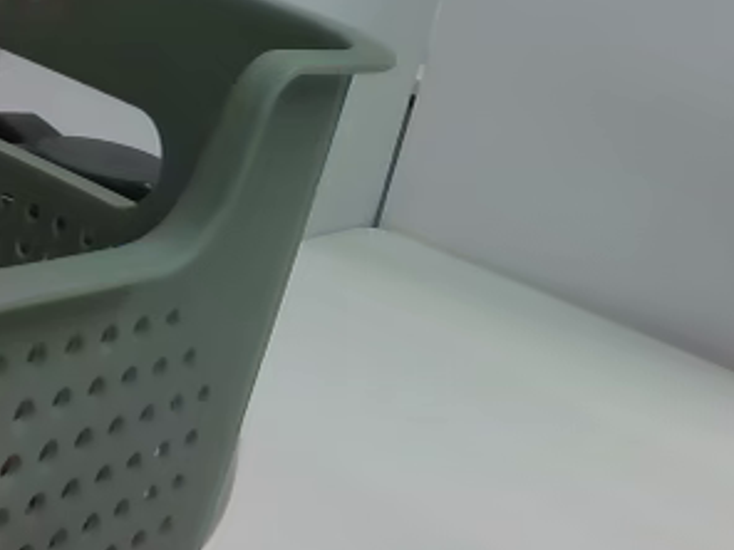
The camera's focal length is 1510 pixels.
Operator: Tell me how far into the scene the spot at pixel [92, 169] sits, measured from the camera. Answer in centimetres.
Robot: 44.0
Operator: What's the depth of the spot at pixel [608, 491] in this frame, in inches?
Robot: 25.7
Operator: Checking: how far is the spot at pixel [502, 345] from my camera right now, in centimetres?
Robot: 80.5
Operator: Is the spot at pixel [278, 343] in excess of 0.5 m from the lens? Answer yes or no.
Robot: Yes.
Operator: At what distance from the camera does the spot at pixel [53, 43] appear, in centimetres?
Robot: 39.4
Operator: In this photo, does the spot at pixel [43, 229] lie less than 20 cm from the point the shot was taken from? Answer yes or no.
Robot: No.
